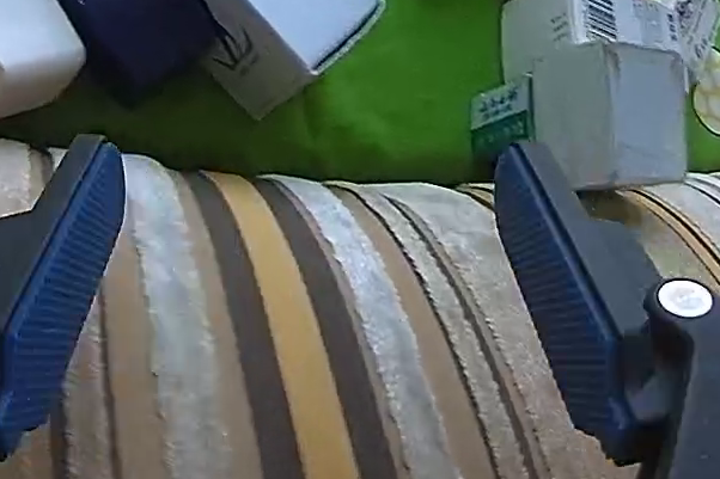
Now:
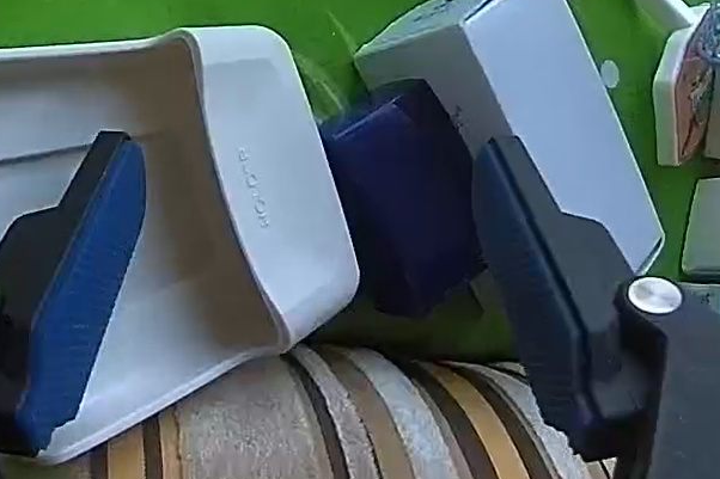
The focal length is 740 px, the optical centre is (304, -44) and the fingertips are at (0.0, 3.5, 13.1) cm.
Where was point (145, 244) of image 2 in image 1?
out of view
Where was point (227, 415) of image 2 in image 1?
out of view
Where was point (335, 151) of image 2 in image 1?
out of view
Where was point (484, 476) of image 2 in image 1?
[222, 225]
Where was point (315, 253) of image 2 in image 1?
[31, 25]
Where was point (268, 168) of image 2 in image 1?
out of view
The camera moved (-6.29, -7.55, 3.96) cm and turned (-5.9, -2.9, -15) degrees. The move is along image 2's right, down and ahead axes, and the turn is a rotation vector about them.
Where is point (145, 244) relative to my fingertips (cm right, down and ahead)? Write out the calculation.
In image 1: out of view, so can't triangulate
Depth by eye ≈ 11.7 cm
Right of the camera ≈ -2.7 cm
Down from the camera ≈ 4.9 cm
Offset = (right, down, depth) − fingertips = (-2.7, 4.9, 11.7) − (0.0, 3.5, 13.1) = (-2.7, 1.4, -1.4) cm
Between the fingers? maybe
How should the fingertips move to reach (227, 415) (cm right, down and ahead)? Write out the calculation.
In image 1: out of view, so can't triangulate
Depth by eye ≈ 11.2 cm
Right of the camera ≈ -1.4 cm
Down from the camera ≈ 8.1 cm
Offset = (right, down, depth) − fingertips = (-1.4, 8.1, 11.2) − (0.0, 3.5, 13.1) = (-1.4, 4.6, -1.9) cm
Between the fingers? no
